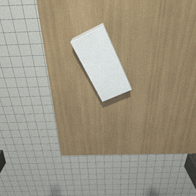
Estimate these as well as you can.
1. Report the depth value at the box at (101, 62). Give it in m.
0.264 m from the camera.
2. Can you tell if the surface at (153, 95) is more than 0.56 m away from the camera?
No.
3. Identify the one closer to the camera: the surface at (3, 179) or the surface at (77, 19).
The surface at (77, 19) is the nearer one.
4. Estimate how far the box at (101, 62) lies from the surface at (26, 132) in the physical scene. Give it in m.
They're about 0.194 m apart.
